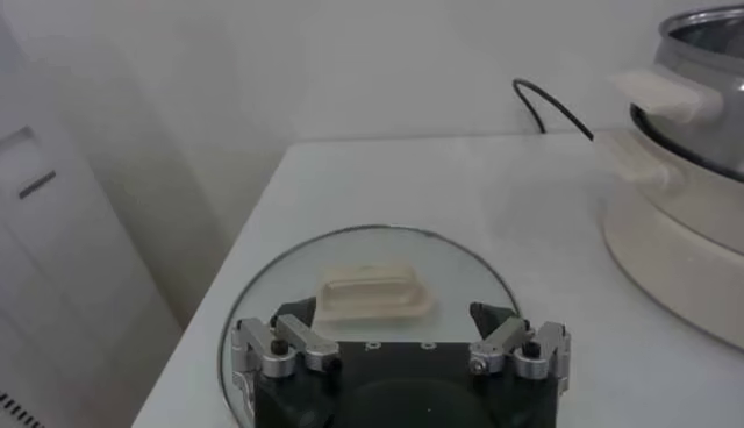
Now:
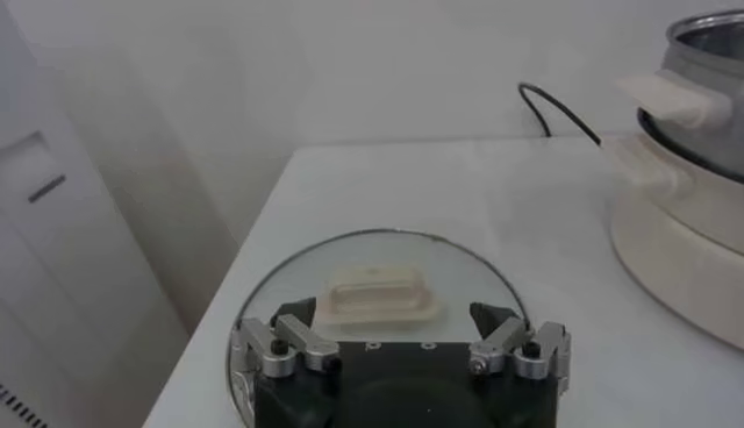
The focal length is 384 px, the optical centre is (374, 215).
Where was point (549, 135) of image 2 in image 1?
[543, 132]
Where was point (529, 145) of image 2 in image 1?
[523, 142]
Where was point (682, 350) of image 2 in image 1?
[674, 345]
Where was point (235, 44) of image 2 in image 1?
[228, 39]
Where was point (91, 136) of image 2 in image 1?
[82, 132]
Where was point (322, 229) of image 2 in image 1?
[316, 226]
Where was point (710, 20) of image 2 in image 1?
[703, 16]
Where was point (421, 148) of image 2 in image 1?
[415, 144]
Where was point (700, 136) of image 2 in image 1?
[692, 132]
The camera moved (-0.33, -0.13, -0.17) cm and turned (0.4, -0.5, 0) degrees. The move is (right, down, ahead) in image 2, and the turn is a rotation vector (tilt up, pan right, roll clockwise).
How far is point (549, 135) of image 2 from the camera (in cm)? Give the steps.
Same point in image 1: (543, 132)
Lens distortion: small
Without the rotation = (543, 132) rotated by (-0.4, 0.5, 0) degrees = (547, 134)
Parallax in x = 547 - 549 = -2 px, too small to triangulate
Depth by eye ≈ 66.9 cm
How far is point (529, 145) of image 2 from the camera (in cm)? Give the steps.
Same point in image 1: (523, 142)
Lens distortion: small
Without the rotation = (523, 142) rotated by (-0.4, 0.5, 0) degrees = (527, 145)
Parallax in x = 527 - 529 = -2 px, too small to triangulate
Depth by eye ≈ 64.8 cm
